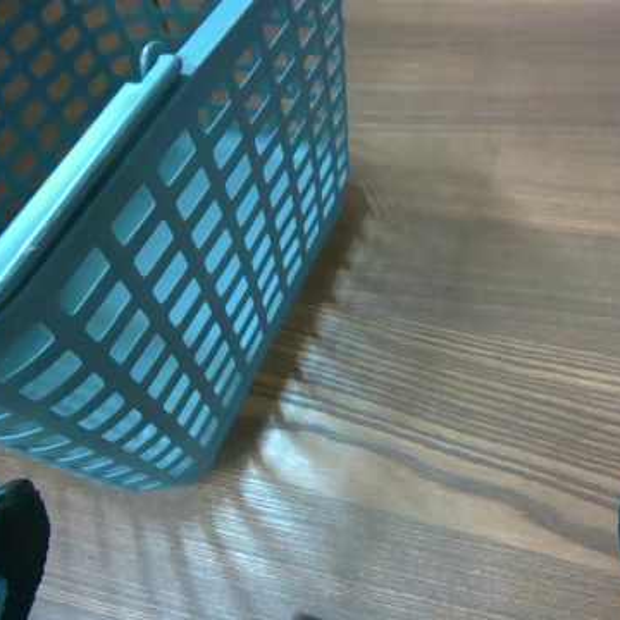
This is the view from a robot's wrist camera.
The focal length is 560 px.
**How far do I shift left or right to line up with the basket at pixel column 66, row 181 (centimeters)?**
The left-right offset of the basket at pixel column 66, row 181 with respect to the end effector is 8.8 centimeters left.

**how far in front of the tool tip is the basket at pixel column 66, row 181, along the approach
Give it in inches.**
Along the gripper's pointing direction, the basket at pixel column 66, row 181 lies ahead of the fingertips by 4.4 inches.

